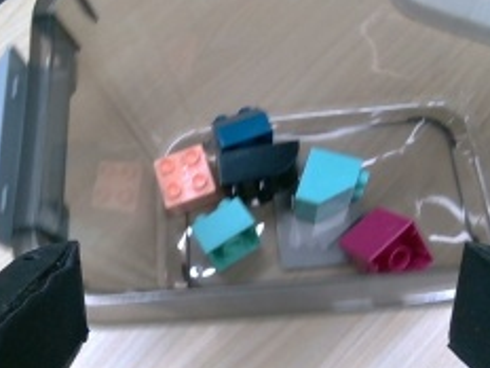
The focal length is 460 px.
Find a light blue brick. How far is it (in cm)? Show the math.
Position in the image: (222, 229)
Edge pixels: (202, 249), (251, 216)
Size in pixels = √((251 - 202)² + (249 - 216)²) = 59 px
Actual size ≈ 3.2 cm
Depth = focal length × actual size / size in pixels = 460 × 3.2 / 59 = 24.9 cm
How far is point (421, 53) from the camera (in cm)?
30.5
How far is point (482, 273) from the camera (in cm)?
8.7
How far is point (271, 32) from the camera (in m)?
0.327
